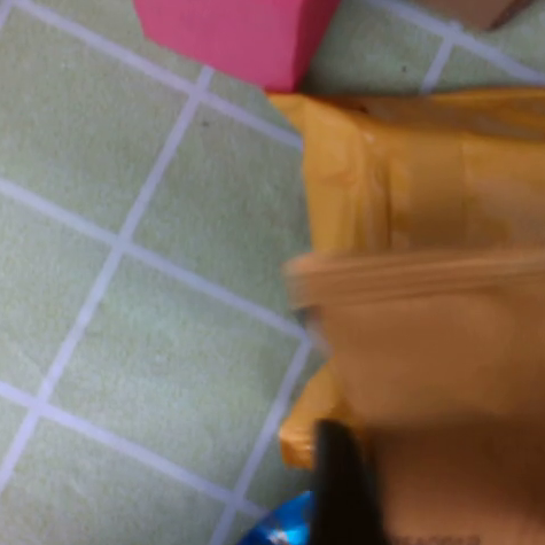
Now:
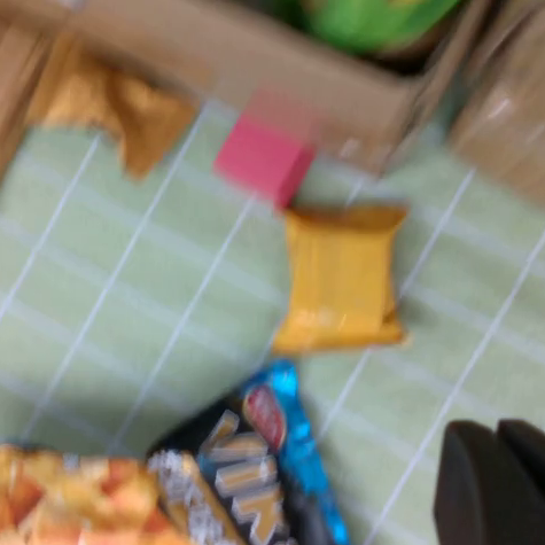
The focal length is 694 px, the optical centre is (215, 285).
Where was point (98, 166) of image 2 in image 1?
out of view
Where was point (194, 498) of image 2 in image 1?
out of view
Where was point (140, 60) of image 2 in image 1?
out of view
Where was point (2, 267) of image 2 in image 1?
out of view
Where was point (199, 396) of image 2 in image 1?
out of view
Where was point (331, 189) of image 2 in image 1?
[381, 60]
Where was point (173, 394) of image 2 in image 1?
out of view
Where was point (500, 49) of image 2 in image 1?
out of view
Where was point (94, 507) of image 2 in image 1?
out of view
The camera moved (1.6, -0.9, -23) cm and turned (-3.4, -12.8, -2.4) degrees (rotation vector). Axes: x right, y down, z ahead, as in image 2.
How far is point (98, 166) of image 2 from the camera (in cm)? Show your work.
In image 1: out of view, so can't triangulate
Estimated depth ≈ 40.6 cm
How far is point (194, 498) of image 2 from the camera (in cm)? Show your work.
In image 1: out of view, so can't triangulate
Estimated depth ≈ 33.9 cm
